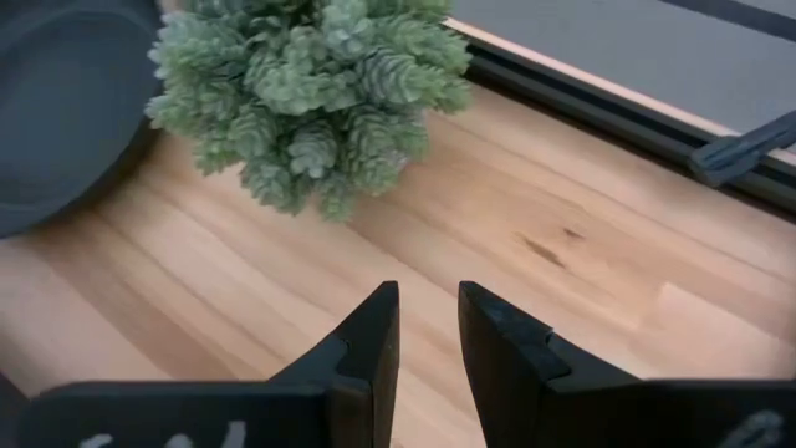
Input: Would moving the gripper 10 centimeters in its pointing direction leave it still before the plate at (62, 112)? Return JSON.
Output: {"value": true}
Input: Break down the path from the hand to the plant into its three gripper-frame parts. (in cm) Return JSON. Use signs: + is right and up and forward.
Output: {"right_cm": -4.2, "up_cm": 5.2, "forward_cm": 6.5}
Input: how much do we translate the arm in the plane normal to the approach direction to target the plate
(in cm) Return JSON. Use signs: + is right and up.
Output: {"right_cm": -29.1, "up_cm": 2.8}
